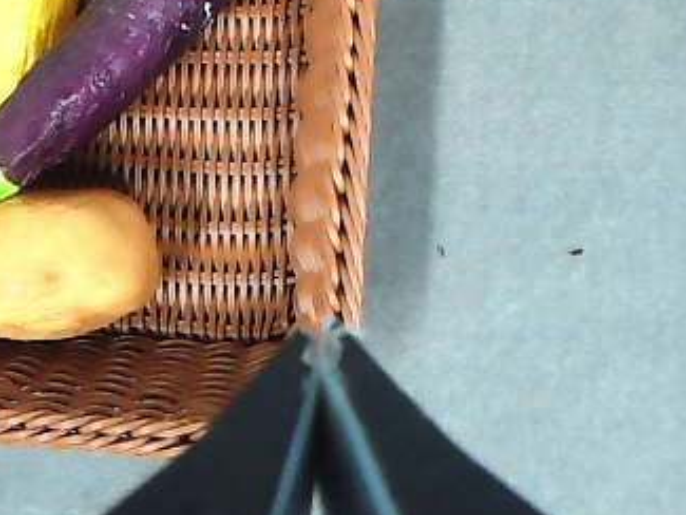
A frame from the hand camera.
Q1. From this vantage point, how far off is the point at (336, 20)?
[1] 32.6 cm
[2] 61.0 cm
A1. [1]

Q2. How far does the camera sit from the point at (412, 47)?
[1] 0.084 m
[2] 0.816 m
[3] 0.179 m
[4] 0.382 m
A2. [4]

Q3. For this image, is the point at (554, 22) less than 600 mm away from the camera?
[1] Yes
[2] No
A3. [1]

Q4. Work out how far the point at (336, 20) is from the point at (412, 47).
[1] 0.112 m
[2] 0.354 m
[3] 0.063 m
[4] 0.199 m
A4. [3]

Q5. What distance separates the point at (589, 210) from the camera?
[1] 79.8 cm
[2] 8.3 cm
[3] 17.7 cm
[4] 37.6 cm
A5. [4]

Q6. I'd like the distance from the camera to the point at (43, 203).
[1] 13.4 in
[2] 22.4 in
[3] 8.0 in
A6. [1]

